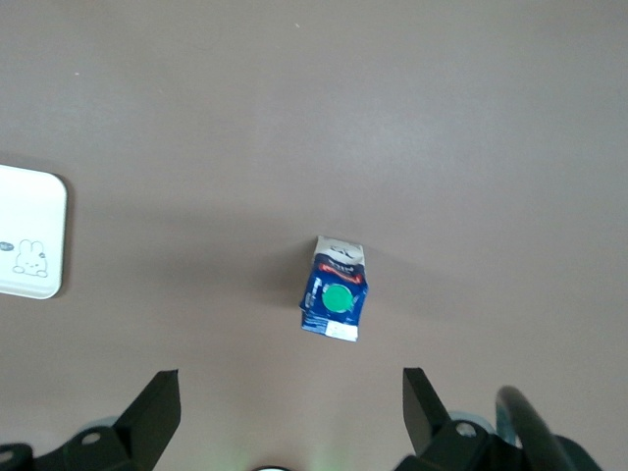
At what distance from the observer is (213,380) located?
68.8 cm

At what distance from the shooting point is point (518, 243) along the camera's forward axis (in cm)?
62.9

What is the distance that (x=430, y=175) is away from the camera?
24.09 inches

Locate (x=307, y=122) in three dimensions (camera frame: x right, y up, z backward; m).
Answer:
(-0.014, 0.182, -0.601)

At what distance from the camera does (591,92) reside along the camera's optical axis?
0.582 metres

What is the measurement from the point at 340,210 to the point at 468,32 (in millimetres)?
332

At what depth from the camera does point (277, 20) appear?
57.5cm

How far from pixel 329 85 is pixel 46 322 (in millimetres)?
641

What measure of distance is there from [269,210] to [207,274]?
15.5 centimetres

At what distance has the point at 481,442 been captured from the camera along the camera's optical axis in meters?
0.103

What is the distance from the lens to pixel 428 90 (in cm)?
58.8

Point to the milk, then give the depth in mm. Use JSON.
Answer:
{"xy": [334, 299], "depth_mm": 448}

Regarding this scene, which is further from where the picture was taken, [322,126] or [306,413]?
[306,413]

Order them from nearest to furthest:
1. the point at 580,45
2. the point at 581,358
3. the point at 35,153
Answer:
the point at 580,45 < the point at 35,153 < the point at 581,358

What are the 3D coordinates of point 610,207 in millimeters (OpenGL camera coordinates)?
(481, 48, -614)

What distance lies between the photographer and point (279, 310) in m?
0.661

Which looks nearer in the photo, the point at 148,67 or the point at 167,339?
the point at 148,67

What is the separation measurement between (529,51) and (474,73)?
0.286 ft
